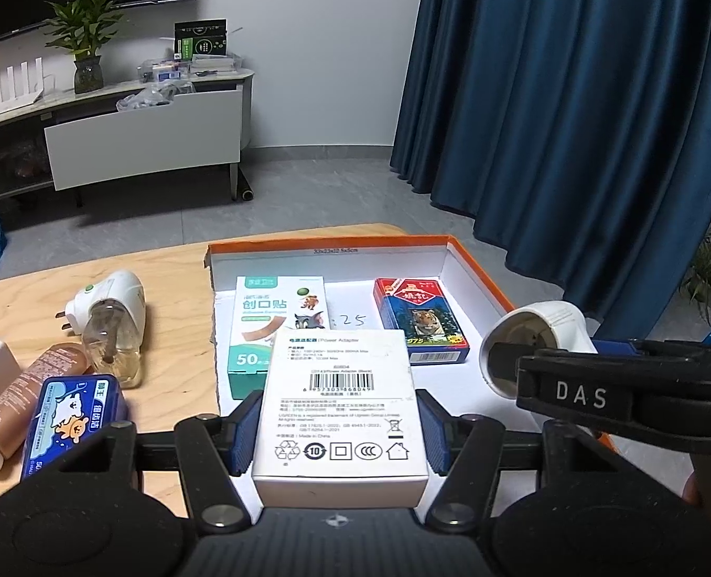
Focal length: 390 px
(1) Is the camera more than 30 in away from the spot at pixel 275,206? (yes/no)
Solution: Yes.
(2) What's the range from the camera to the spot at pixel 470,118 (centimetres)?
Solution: 125.3 cm.
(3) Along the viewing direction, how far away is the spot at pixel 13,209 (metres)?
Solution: 1.057 m.
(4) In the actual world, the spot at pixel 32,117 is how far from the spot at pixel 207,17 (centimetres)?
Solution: 72.8 cm.
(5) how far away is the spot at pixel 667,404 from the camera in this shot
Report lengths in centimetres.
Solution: 7.1 cm.
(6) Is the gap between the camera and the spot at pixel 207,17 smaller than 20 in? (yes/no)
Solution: No.
